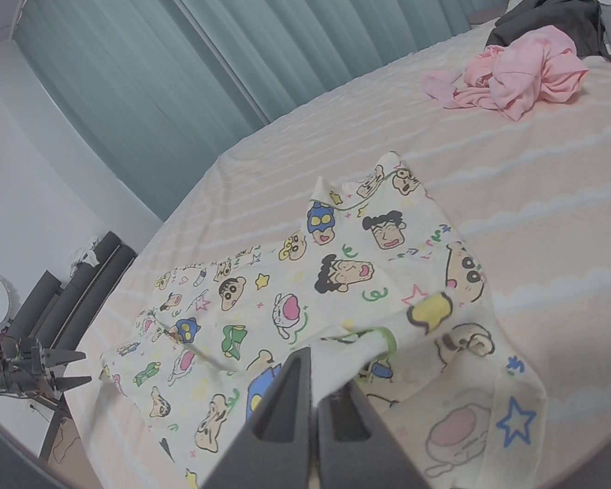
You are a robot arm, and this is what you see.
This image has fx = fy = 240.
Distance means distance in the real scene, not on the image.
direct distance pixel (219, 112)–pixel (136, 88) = 694 millimeters
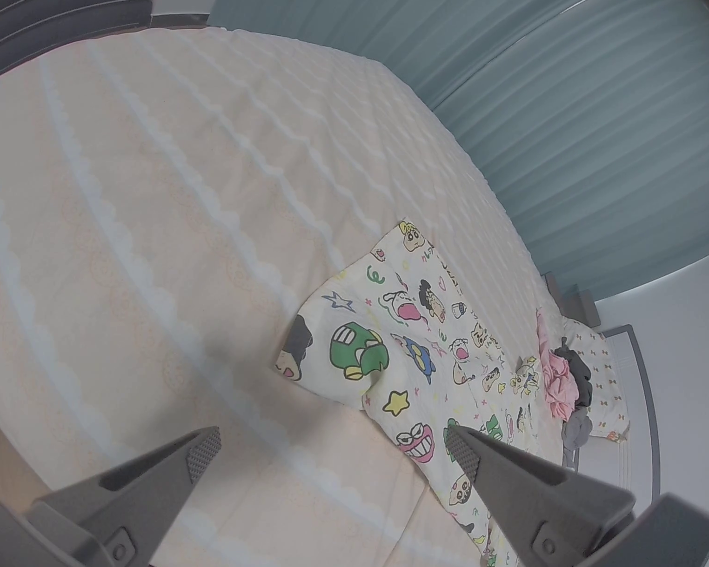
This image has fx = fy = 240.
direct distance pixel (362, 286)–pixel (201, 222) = 155 millimeters
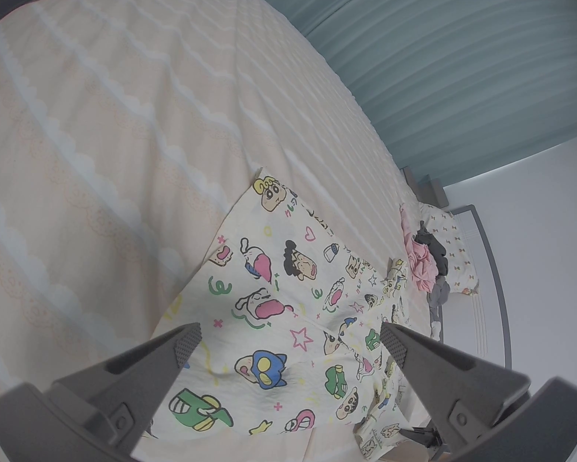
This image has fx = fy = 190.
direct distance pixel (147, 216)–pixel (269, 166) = 165 millimeters
